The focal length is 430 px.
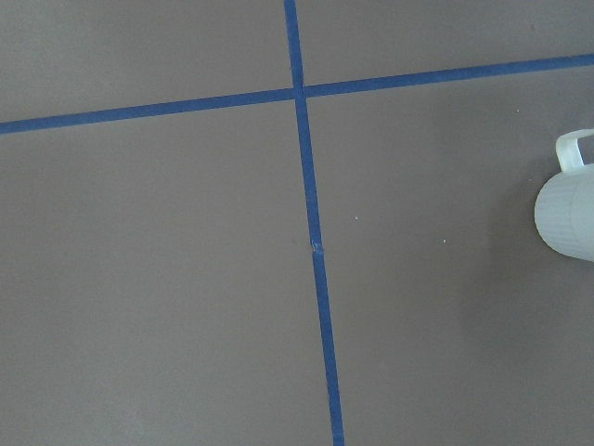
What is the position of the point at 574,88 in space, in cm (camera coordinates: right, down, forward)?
(23.8, -11.7, 36.9)

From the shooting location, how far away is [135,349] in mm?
378

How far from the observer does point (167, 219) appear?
0.375 meters

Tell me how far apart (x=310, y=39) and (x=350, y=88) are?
5.4 centimetres

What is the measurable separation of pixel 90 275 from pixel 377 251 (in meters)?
0.251

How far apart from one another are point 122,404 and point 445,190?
33.9 cm

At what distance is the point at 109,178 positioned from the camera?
37.5cm

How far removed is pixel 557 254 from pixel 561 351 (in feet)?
0.279

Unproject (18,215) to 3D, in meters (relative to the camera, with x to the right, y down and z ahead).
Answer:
(-0.244, -0.009, 0.377)

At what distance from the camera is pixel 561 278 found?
0.373 meters

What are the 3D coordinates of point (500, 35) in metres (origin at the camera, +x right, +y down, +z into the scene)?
(0.174, -0.162, 0.369)

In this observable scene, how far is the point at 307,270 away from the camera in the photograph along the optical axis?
0.375 meters

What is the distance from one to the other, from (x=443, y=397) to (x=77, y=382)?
32.1 cm

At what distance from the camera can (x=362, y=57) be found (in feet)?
1.216

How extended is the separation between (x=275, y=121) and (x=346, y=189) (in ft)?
0.279

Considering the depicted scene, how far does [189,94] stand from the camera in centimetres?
37.3

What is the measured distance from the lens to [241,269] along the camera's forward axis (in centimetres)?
37.6

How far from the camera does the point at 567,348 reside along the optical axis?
0.374 metres
